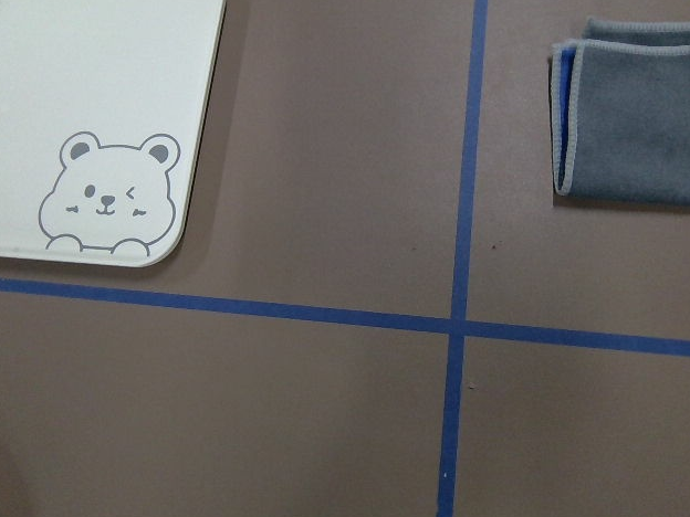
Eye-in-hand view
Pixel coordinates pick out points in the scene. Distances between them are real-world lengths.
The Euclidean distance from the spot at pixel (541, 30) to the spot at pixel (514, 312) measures 0.215 m.
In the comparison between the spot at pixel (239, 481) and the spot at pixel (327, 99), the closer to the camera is the spot at pixel (239, 481).
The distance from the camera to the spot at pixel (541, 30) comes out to 0.382 m.
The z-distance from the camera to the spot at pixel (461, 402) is 0.329 m.
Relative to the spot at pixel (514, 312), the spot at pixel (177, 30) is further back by 0.095 m.
